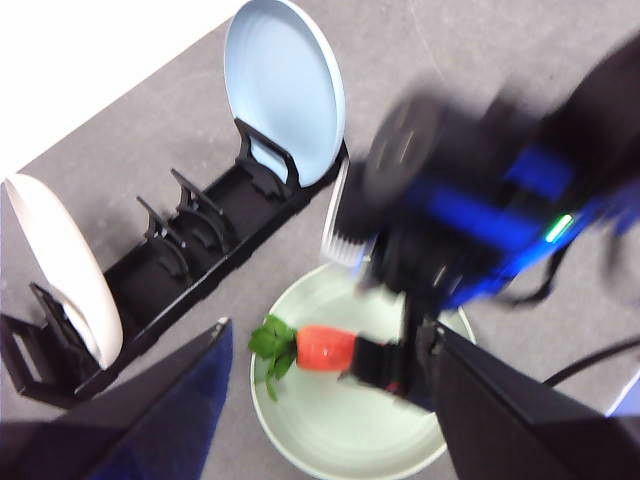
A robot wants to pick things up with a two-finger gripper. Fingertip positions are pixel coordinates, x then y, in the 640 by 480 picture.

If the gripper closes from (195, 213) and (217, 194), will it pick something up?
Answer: Yes

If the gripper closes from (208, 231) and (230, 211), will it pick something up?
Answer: No

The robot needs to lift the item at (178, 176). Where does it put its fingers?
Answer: [[194, 210], [212, 193]]

